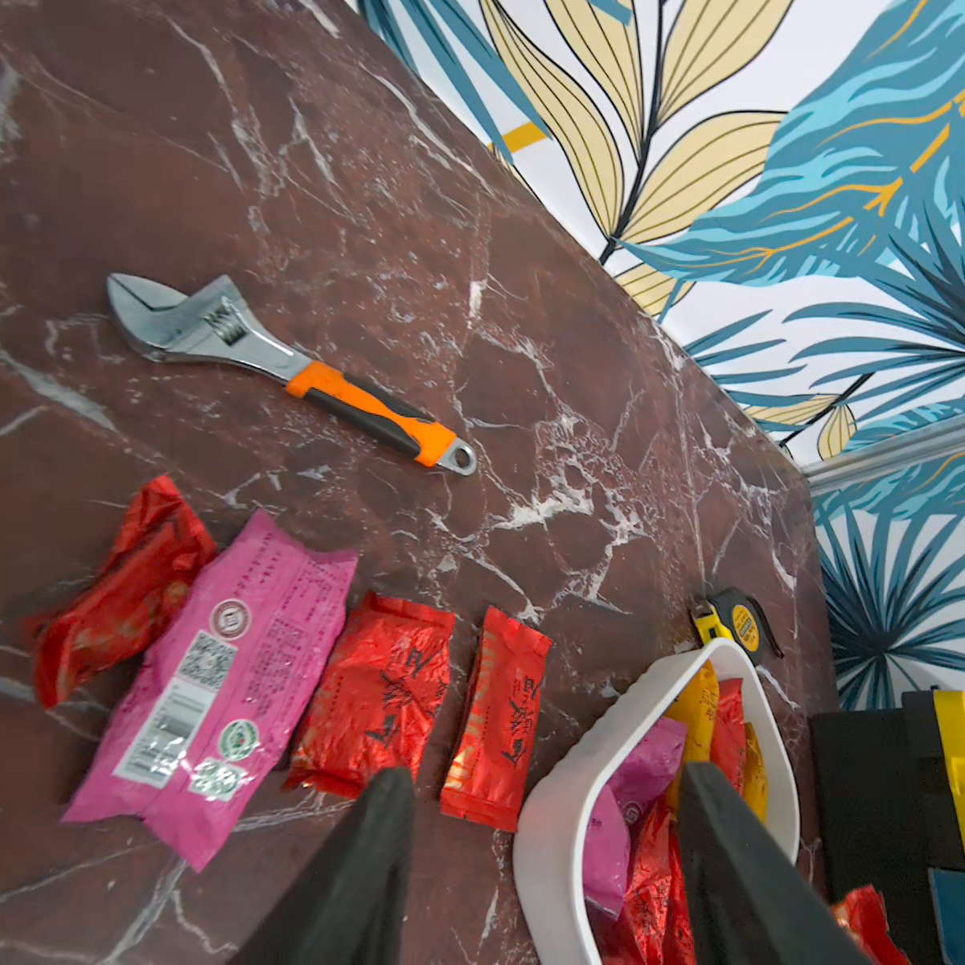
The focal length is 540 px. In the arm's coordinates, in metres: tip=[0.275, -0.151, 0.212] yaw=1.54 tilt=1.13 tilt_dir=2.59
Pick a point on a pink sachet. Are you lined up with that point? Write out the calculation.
Pink sachet: at (205, 718)
Going straight down, the gripper lands at: (211, 765)
Gap right in the image ≈ -0.006 m
Gap up in the image ≈ 0.016 m
Image right, in the arm's axes = (cos(yaw), sin(yaw)) = (cos(1.54), sin(1.54)) = (0.031, 1.000)
Image up, in the arm's axes = (-sin(yaw), cos(yaw)) = (-1.000, 0.031)
Move = gap right * image right + gap up * image up = -0.006 * (0.031, 1.000) + 0.016 * (-1.000, 0.031) = (-0.016, -0.006) m
New position = tip + move = (0.275, -0.151) + (-0.016, -0.006) = (0.259, -0.157) m
Length of the move = sqrt((-0.016)^2 + (-0.006)^2) = 0.017 m
Lined up (within 0.02 m)? 0.017 < 0.02, so yes
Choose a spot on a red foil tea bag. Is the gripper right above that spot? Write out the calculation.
Red foil tea bag: at (490, 769)
Going straight down, the gripper lands at: (211, 765)
Gap right in the image ≈ 0.147 m
Gap up in the image ≈ -0.004 m
Image right, in the arm's axes = (cos(yaw), sin(yaw)) = (cos(1.54), sin(1.54)) = (0.031, 1.000)
Image up, in the arm's axes = (-sin(yaw), cos(yaw)) = (-1.000, 0.031)
Move = gap right * image right + gap up * image up = 0.147 * (0.031, 1.000) + (-0.004) * (-1.000, 0.031) = (0.009, 0.147) m
New position = tip + move = (0.275, -0.151) + (0.009, 0.147) = (0.284, -0.004) m
Length of the move = sqrt(0.009^2 + 0.147^2) = 0.147 m
Lined up (within 0.02 m)? 0.147 >= 0.02, so no
